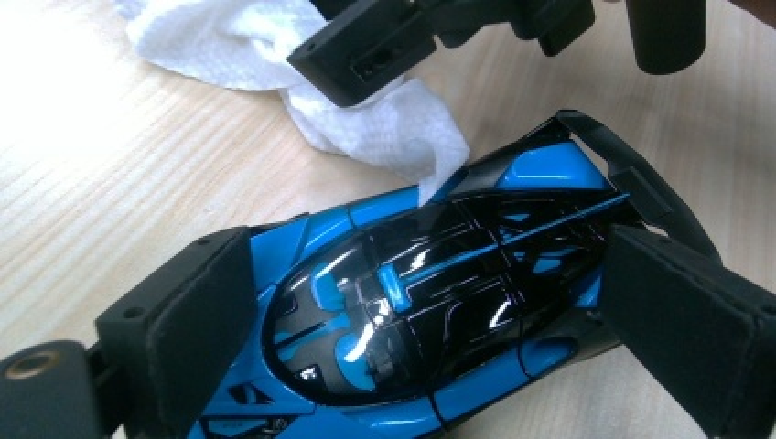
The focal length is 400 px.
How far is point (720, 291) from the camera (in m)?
0.061
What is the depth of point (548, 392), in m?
0.116
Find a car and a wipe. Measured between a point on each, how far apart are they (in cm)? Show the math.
Car: pixel (427, 302), depth ≈ 9.0 cm
Wipe: pixel (224, 41), depth ≈ 15.7 cm
Gap across the image ≈ 11.6 cm
Depth gap = 15.7 - 9.0 = 6.7 cm
Total distance = √(gap across the image² + depth gap²) = √(11.6² + 6.7²) = 13.4 cm
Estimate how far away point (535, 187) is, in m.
0.119
